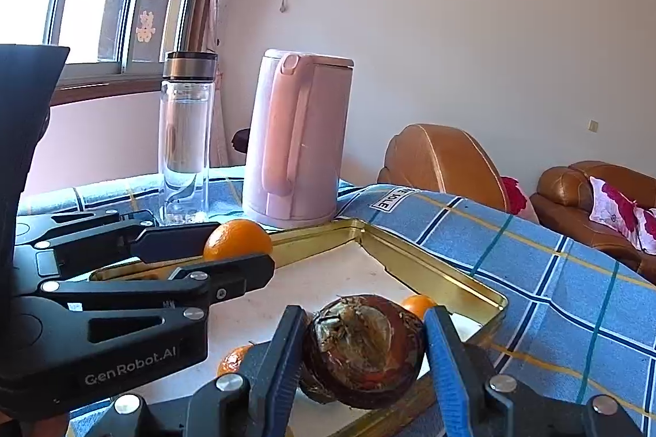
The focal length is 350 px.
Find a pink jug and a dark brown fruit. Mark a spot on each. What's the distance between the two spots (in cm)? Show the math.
Pink jug: at (302, 91), depth: about 35.9 cm
Dark brown fruit: at (363, 345), depth: about 10.3 cm
Offset across the image: about 19.1 cm
Depth offset = 35.9 - 10.3 = 25.6 cm
Distance = sqrt(offset across the image^2 + depth offset^2) = sqrt(19.1^2 + 25.6^2) = 31.9 cm
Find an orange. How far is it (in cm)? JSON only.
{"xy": [235, 239], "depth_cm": 17.1}
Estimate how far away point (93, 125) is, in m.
1.10
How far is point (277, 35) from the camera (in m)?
2.20
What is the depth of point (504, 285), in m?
0.35
